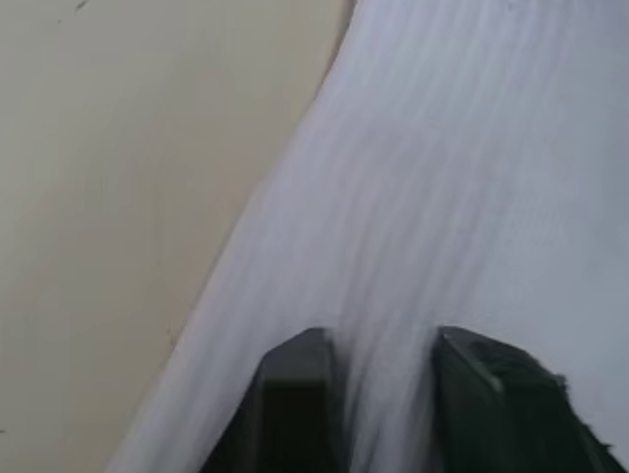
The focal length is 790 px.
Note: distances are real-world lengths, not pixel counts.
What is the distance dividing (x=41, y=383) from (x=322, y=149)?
5.1cm

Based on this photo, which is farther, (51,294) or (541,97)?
(541,97)

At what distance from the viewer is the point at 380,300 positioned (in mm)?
103

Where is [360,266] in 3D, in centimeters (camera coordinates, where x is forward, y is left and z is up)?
(10.6, -0.6, -0.4)

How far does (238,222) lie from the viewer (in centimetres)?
10.8

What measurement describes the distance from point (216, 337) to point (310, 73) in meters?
0.05

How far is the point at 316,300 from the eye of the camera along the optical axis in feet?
0.34

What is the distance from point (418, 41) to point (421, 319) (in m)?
0.05

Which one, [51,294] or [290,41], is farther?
[290,41]

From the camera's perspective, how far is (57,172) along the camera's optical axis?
0.370 feet

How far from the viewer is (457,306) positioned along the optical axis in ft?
0.34

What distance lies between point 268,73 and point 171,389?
56 mm

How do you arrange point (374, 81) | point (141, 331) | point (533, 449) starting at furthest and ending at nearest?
1. point (374, 81)
2. point (141, 331)
3. point (533, 449)

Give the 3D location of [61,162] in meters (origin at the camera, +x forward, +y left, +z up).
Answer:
(0.114, 0.036, 0.011)

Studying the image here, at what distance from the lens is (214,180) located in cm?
11.3

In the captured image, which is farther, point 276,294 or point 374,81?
point 374,81

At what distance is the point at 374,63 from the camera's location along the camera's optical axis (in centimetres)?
12.9

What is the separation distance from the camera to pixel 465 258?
4.29 inches

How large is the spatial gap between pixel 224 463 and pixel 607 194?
7.5cm

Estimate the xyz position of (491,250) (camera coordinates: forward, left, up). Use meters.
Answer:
(0.111, -0.025, -0.002)

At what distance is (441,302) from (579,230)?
0.087ft

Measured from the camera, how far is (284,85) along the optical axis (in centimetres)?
12.6

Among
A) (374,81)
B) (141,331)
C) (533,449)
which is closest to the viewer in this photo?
(533,449)
